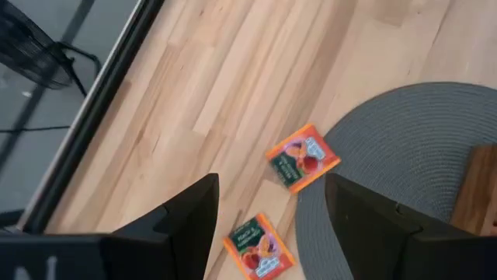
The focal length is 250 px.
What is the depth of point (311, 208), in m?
0.324
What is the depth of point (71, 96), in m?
1.303
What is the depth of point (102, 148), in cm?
36.4
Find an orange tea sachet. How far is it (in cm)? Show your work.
Location: (303, 158)
Edges: (278, 174), (324, 142)
Size in pixels = sqrt((324 - 278)^2 + (174 - 142)^2) = 56 px
True size: about 7.4 cm
Distance from the camera = focal length * true size / size in pixels = 250 * 7.4 / 56 = 33.0 cm
